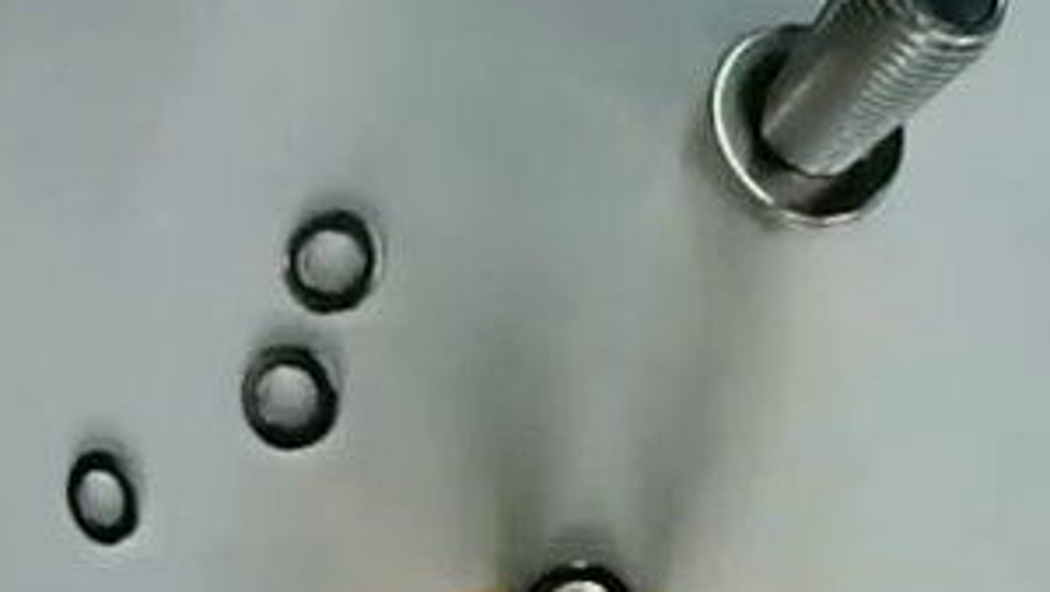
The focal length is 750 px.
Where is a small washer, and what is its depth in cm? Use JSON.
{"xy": [292, 401], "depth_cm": 12.7}
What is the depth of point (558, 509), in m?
0.124
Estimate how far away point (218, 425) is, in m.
0.127
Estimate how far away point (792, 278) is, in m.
0.131
